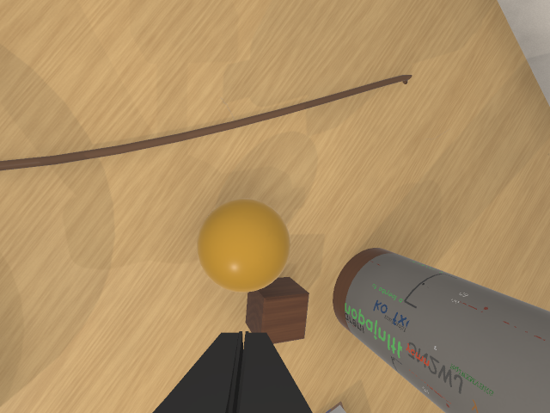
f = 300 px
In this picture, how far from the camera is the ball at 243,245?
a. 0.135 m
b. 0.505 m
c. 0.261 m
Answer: a
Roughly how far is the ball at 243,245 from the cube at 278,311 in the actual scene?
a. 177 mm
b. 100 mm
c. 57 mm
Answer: c
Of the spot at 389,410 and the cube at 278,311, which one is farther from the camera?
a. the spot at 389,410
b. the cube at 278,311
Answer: a
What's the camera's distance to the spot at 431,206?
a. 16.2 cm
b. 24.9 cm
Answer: b
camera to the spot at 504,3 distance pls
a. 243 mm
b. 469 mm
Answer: a
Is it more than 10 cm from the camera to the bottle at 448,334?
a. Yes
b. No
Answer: a
